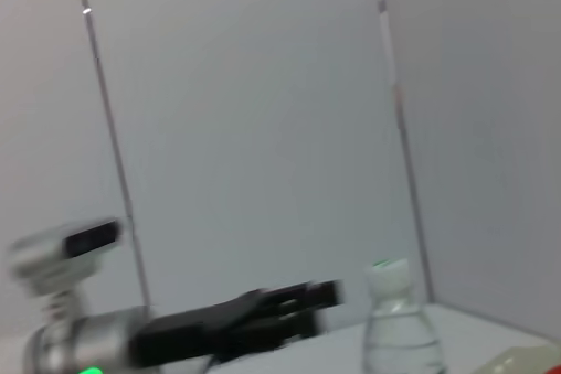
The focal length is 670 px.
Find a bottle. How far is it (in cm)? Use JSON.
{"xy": [404, 370], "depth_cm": 46.2}
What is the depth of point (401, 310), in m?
0.471
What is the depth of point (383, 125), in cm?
97.3
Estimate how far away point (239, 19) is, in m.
0.898
